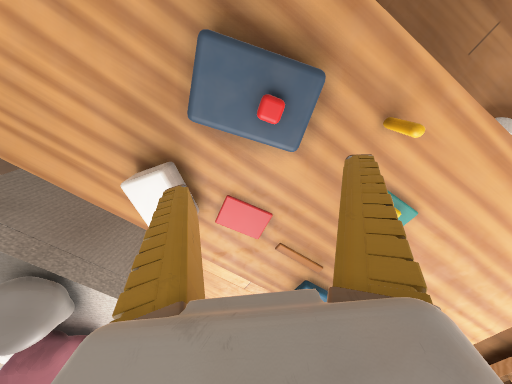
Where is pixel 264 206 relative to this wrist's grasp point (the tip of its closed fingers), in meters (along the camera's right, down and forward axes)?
(0.010, 0.035, 0.264)

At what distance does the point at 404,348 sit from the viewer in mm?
35

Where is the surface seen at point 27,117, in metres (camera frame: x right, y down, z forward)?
(-0.409, -0.133, 0.371)

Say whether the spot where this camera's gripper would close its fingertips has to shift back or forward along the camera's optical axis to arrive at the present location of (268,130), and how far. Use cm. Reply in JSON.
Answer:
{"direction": "forward", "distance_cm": 14.1}

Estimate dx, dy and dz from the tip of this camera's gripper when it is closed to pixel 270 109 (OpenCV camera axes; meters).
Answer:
(0.012, -0.106, 0.111)

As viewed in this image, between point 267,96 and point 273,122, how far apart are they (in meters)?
0.03

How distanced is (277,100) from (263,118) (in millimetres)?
29

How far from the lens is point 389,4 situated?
0.82 metres

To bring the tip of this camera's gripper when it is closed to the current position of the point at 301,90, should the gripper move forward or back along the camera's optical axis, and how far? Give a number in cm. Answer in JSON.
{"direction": "forward", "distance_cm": 11.5}

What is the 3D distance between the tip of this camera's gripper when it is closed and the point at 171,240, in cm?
8.9

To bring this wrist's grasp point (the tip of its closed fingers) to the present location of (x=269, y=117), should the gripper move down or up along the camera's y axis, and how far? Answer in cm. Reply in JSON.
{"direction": "up", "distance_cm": 9.7}

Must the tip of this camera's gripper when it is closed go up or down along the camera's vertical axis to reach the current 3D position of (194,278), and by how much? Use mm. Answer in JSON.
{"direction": "down", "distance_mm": 42}

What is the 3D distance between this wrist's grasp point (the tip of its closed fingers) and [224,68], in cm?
19.9

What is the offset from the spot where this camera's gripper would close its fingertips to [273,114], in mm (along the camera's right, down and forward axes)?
(16, -101, 114)

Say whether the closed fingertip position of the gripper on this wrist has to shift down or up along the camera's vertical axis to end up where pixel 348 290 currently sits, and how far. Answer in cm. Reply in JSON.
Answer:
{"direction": "down", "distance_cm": 3.1}

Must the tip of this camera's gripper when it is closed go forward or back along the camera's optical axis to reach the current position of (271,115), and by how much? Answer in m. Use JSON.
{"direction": "forward", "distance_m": 0.114}

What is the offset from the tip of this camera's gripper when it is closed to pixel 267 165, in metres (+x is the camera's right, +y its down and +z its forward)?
(0.014, -0.045, 0.223)

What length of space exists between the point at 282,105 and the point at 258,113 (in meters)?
0.03

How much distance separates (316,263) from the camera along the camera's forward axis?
49.0 centimetres

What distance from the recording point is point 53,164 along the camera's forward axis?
0.41 m
